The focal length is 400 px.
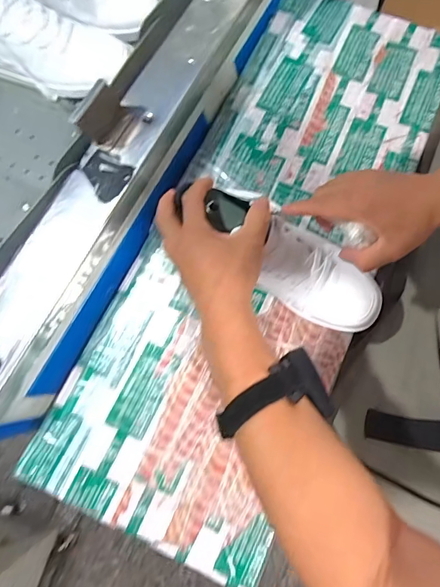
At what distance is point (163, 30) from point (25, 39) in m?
0.181

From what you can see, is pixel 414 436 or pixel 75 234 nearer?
pixel 414 436

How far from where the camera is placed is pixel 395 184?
1.212 feet

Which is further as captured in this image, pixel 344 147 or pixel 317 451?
pixel 344 147

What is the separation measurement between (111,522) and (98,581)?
85.5 centimetres

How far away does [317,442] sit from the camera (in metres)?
0.309

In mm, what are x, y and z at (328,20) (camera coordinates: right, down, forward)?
(192, -474, 602)

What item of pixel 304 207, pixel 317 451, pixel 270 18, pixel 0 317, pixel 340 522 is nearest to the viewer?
pixel 340 522

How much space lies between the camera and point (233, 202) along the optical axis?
454 mm

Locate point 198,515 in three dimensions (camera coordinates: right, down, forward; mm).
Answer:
(-9, 252, 525)

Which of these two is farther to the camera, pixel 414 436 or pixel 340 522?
pixel 414 436

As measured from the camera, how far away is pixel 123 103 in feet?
1.816

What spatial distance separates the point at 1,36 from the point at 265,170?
38.6 cm

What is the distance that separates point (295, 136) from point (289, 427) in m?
0.439

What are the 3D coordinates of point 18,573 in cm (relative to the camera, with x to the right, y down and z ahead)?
(-41.4, 61.1, 112.5)

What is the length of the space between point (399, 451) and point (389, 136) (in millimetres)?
436

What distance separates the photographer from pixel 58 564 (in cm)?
123.9

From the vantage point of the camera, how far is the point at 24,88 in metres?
0.654

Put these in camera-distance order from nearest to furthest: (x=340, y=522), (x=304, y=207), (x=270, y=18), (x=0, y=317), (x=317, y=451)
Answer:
(x=340, y=522) < (x=317, y=451) < (x=304, y=207) < (x=0, y=317) < (x=270, y=18)

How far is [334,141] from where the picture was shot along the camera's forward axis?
22.08 inches

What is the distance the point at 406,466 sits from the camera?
457mm

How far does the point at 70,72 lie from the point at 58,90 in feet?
0.123

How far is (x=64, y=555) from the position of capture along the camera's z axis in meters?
1.242
